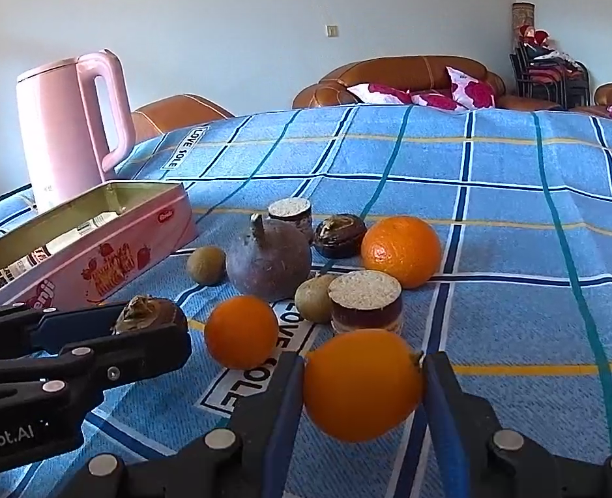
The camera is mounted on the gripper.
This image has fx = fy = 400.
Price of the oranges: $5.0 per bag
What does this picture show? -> Black robot grippers are handling items over a table with a blue checked cloth, with fruit, a tin box and a kettle on it and a brown sofa behind.
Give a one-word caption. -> Robotics
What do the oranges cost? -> $5.0 per bag
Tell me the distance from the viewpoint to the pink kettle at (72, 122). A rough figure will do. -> Around 46 cm.
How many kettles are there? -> There is one kettle.
